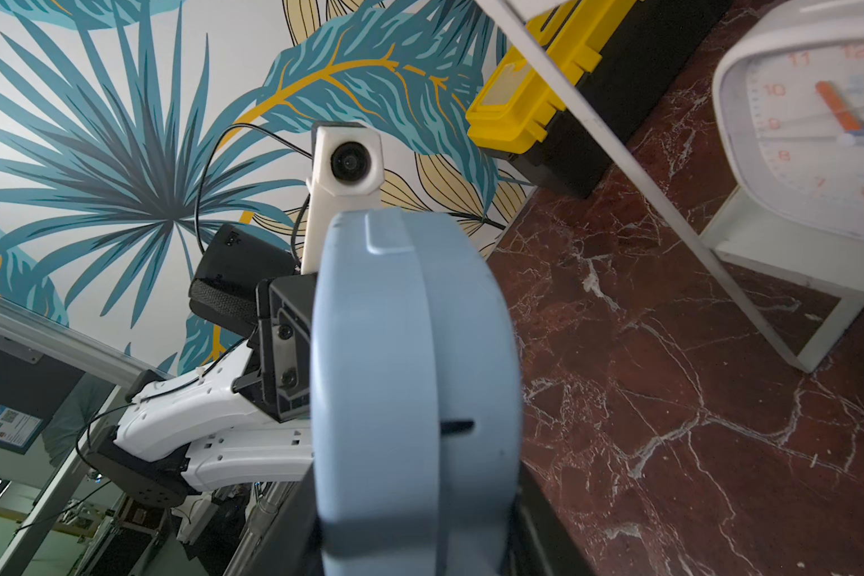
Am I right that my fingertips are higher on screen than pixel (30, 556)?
yes
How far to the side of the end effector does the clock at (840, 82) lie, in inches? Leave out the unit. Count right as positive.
6.0
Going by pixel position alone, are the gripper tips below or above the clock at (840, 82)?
below
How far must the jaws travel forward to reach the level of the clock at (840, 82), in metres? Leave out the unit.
0.087
